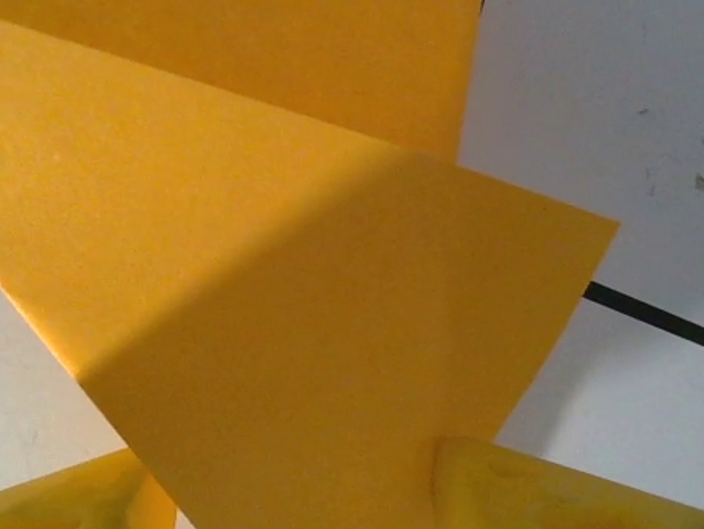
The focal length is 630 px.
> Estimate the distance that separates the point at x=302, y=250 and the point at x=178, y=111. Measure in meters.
~0.025 m.
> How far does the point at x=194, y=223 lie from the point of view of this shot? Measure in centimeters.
~8.2 cm.
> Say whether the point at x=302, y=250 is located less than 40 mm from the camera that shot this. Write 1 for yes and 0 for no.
0
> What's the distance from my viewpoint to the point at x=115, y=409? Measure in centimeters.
~8.1 cm.
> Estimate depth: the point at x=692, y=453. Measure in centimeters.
~14.1 cm.
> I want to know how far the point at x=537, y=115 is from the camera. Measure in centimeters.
~13.1 cm.
